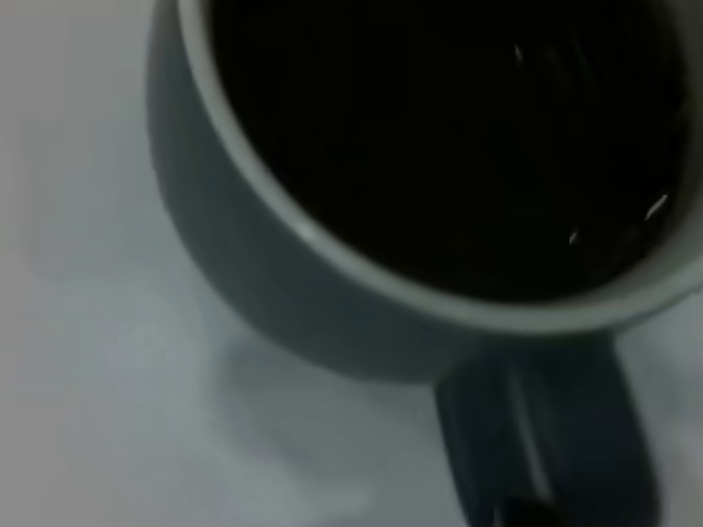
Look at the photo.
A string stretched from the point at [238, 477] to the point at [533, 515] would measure 4 inches.
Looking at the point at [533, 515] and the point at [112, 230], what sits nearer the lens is the point at [533, 515].
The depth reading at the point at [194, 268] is 8 inches.
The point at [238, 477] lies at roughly 8 inches from the camera.
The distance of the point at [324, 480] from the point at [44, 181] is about 3 inches.
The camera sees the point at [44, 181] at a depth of 8 inches.
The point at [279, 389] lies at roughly 8 inches from the camera.
